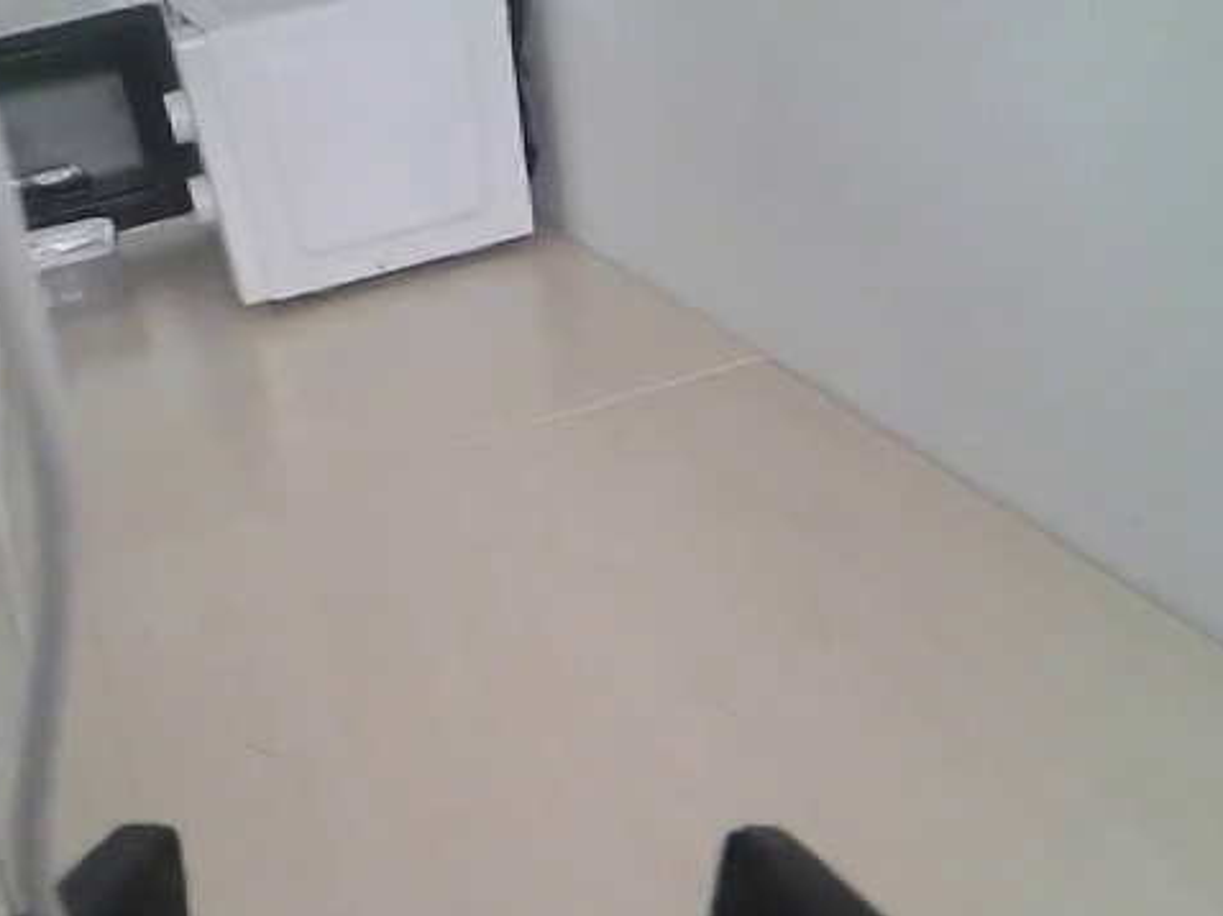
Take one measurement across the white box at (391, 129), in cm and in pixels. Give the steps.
Actual size ≈ 31.3 cm
Opposite edges: (200, 156), (519, 112)
Size in the image = √((519 - 200)² + (156 - 112)²) = 322 px
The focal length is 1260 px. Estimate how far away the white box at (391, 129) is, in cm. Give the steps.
Depth = focal length · actual size / size in the image = 1260 · 31.3 / 322 = 122.5 cm
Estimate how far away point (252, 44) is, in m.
1.127
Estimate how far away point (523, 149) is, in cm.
126.4
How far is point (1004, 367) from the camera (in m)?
0.683
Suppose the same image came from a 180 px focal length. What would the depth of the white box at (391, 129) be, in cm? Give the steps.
Depth = focal length · actual size / size in the image = 180 · 31.3 / 322 = 17.5 cm
